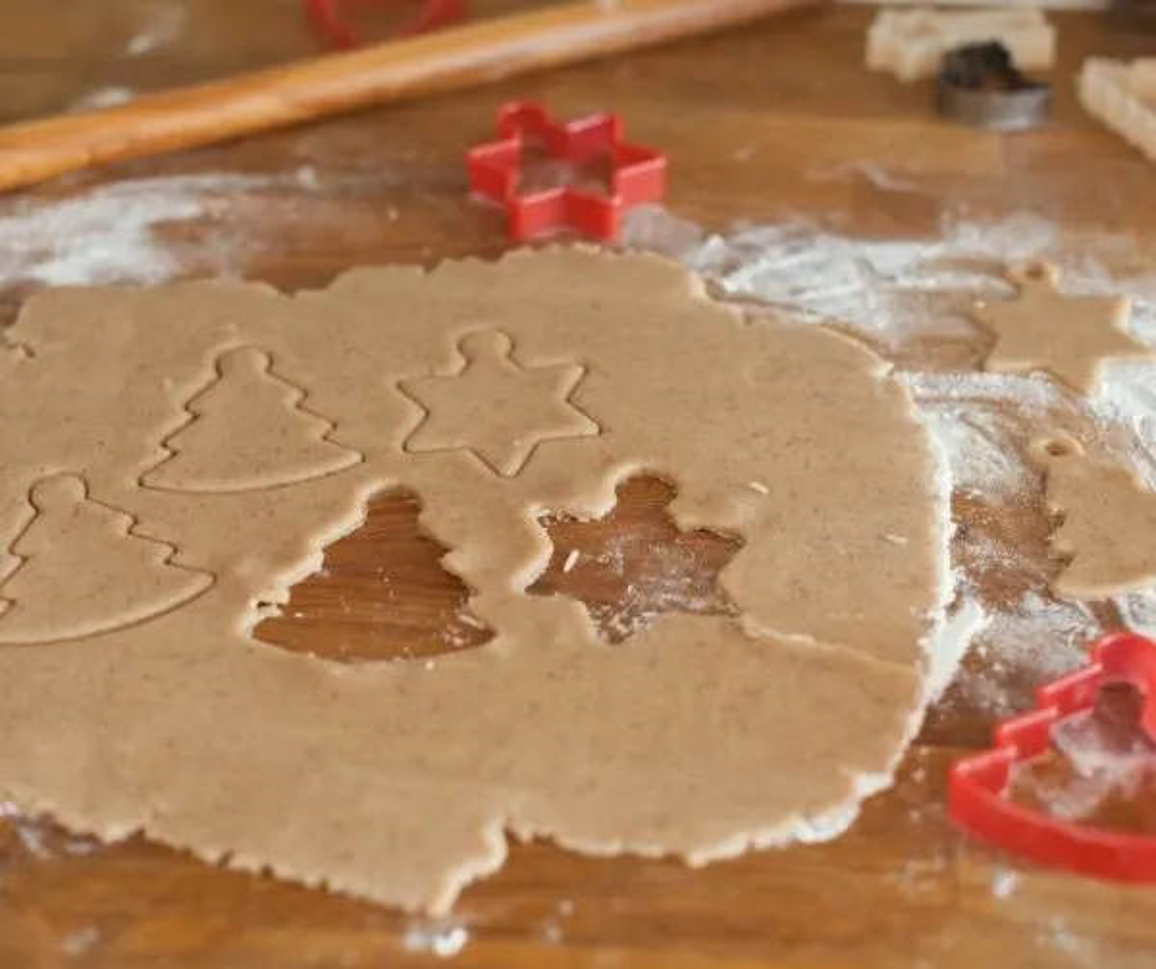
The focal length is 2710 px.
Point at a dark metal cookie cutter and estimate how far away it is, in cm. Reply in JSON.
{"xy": [989, 89], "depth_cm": 95.1}
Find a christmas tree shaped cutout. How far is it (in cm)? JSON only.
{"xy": [247, 434], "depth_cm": 78.6}
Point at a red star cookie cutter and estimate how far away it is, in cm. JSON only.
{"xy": [573, 149], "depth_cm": 92.5}
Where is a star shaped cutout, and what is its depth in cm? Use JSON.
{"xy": [496, 405], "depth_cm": 79.6}
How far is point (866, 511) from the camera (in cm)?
75.6
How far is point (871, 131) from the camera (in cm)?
94.6
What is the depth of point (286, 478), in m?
0.771
